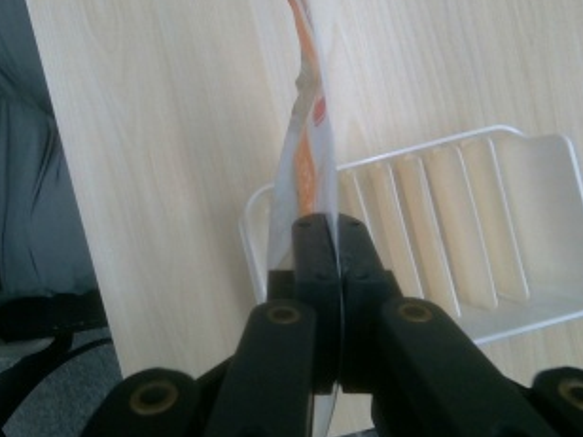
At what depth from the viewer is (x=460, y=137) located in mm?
313

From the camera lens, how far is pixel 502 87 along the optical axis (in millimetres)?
370

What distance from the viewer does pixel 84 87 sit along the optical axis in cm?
35.9

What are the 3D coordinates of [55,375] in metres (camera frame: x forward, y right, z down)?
(0.942, -0.546, 0.364)

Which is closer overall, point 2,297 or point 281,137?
point 281,137

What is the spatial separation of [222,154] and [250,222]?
3.11 inches

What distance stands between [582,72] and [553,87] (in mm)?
29

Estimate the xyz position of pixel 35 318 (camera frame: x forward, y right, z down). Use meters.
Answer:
(0.496, -0.313, 0.123)

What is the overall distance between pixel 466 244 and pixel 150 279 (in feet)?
0.884

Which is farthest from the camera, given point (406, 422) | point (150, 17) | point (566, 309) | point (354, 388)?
point (150, 17)

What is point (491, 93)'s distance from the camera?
0.370m

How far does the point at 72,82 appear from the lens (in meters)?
0.358

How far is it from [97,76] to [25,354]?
35.8cm

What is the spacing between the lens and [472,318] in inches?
12.46

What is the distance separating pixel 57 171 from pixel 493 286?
42.7 centimetres

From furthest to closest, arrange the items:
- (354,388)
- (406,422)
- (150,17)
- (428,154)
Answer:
1. (150,17)
2. (428,154)
3. (354,388)
4. (406,422)

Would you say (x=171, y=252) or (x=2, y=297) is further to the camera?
(x=2, y=297)

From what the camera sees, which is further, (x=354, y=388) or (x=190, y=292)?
(x=190, y=292)

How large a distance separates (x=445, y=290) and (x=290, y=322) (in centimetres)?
29.9

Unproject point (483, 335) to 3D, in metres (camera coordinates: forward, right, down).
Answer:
(0.287, 0.134, 0.082)

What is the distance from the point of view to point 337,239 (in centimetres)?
9.8

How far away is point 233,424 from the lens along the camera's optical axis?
0.160ft

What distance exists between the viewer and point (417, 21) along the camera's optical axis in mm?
366
